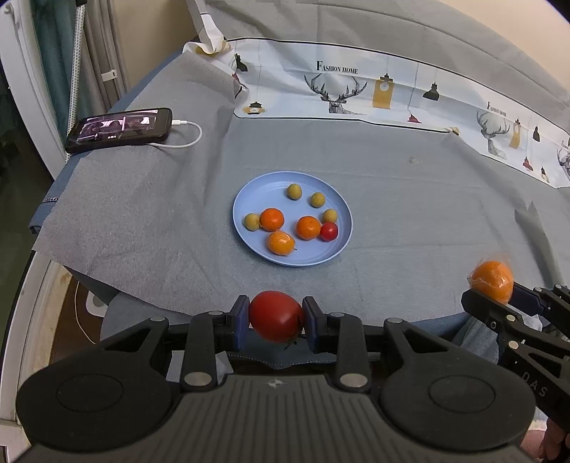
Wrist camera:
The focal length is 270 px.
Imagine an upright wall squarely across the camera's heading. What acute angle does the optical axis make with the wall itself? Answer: 35°
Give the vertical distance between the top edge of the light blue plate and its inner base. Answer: 2.0 centimetres
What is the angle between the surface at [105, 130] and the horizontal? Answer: 9°
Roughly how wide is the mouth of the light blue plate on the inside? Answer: 18.6 centimetres
